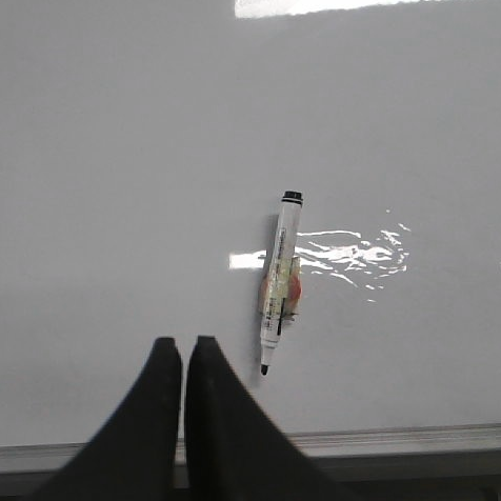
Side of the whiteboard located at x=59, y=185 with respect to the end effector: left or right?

left

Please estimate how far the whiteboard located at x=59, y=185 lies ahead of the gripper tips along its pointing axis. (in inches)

12.1 inches

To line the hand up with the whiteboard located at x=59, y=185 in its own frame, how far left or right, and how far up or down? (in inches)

3.8 inches left, 1.7 inches down

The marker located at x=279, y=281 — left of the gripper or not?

no

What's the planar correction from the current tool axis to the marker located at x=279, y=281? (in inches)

2.9 inches right, 3.9 inches down

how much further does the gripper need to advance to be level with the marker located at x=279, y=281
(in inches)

9.5 inches

